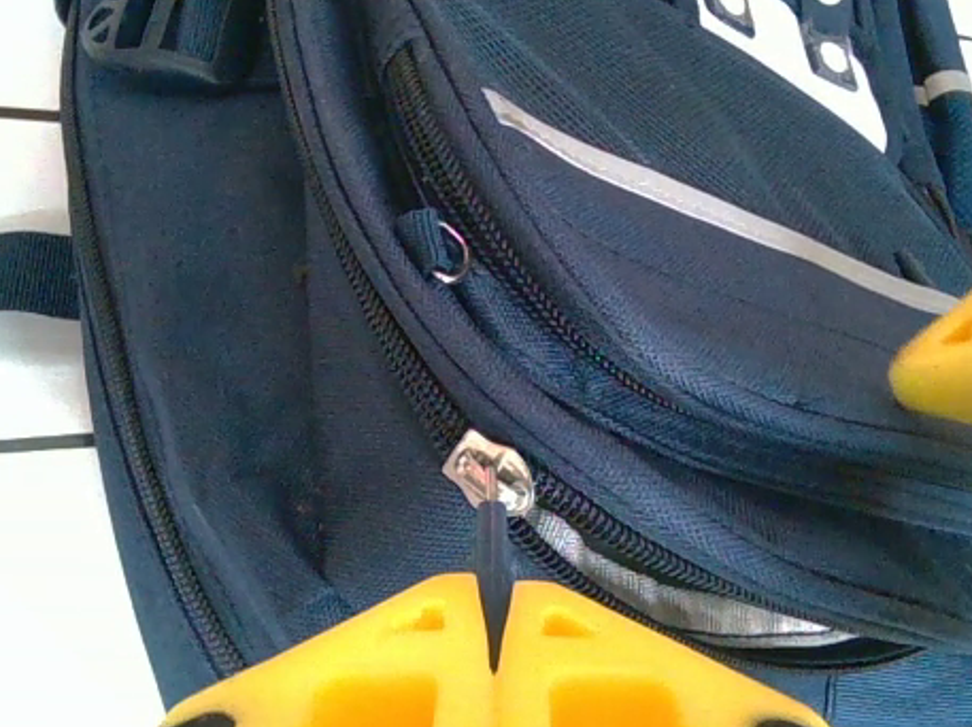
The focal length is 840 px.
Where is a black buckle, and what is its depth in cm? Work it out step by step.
Position in the image: (188, 26)
Edges: (95, 10), (258, 41)
Apparent size = sqrt((258 - 95)^2 + (41 - 10)^2) = 166 px
True size ≈ 4.1 cm
Depth = focal length * true size / apparent size = 840 * 4.1 / 166 = 20.7 cm
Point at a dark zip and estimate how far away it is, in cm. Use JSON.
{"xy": [222, 651], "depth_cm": 16.8}
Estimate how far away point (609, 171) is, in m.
0.157
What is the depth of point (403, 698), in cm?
7.2
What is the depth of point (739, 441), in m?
0.135
